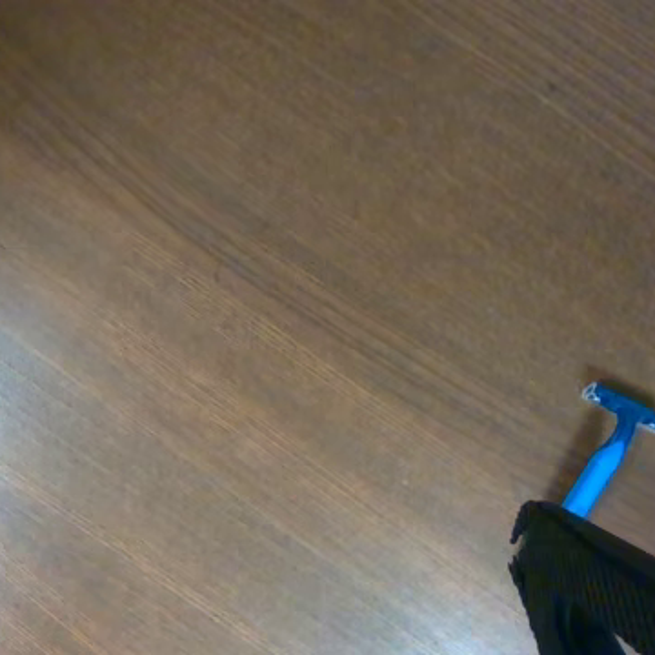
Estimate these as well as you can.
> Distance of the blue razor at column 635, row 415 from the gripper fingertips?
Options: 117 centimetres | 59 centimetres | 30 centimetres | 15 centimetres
30 centimetres
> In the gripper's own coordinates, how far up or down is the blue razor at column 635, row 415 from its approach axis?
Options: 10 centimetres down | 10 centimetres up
10 centimetres down
